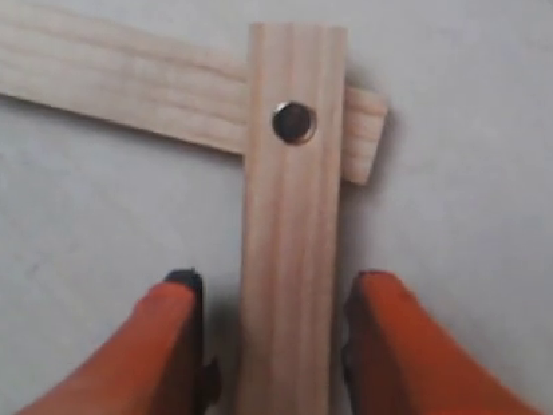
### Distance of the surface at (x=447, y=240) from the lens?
13.5 cm

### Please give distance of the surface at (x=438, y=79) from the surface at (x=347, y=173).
2.8 cm

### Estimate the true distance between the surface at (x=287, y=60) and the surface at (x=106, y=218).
4.8 cm

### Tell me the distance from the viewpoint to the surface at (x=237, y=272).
13.4 cm

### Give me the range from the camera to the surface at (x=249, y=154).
11.8 cm

